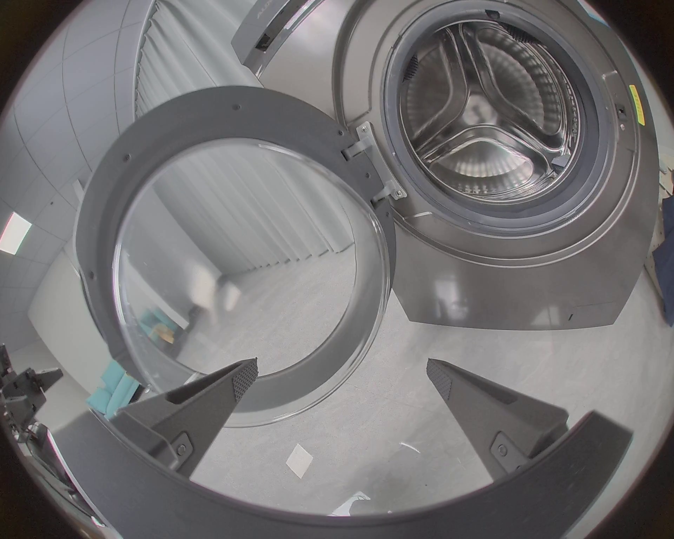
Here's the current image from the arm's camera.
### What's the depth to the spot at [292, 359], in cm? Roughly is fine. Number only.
73

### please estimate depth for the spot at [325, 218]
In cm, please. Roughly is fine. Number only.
108

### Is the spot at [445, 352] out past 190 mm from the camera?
Yes

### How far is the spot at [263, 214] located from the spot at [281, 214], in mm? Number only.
186

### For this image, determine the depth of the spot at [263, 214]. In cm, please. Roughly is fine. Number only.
134

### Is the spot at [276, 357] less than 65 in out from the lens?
Yes

